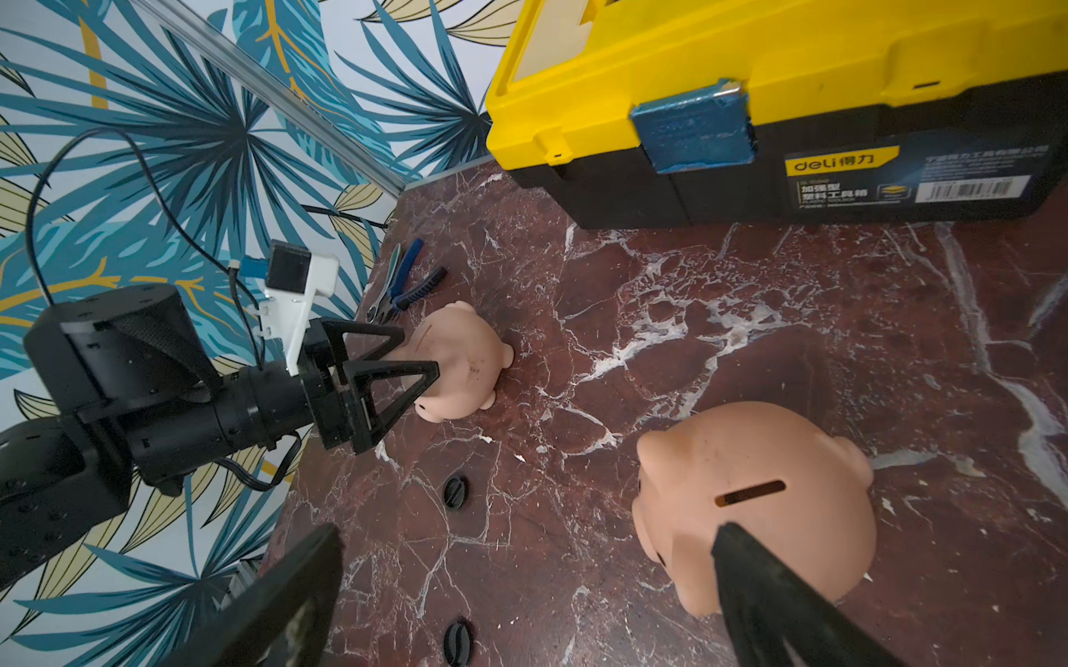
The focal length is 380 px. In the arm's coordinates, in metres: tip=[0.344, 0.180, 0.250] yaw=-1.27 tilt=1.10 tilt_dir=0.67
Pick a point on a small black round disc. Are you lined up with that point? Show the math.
Small black round disc: at (454, 494)
Where the gripper would land if lowered vertically: (676, 552)
Offset right in the picture ≈ -0.262 m
Offset up in the picture ≈ 0.054 m
Picture right, in the arm's axes = (cos(yaw), sin(yaw)) = (cos(-1.27), sin(-1.27)) = (0.296, -0.955)
Picture up, in the arm's axes = (-sin(yaw), cos(yaw)) = (0.955, 0.296)
Move = offset right · picture right + offset up · picture up = -0.262 · (0.296, -0.955) + 0.054 · (0.955, 0.296) = (-0.026, 0.266) m
Target = tip + move = (0.344, 0.180) + (-0.026, 0.266) = (0.318, 0.446) m
Distance to move = √((-0.026)² + 0.266²) = 0.267 m
Lined up (within 0.02 m)? 0.267 ≥ 0.02, so no
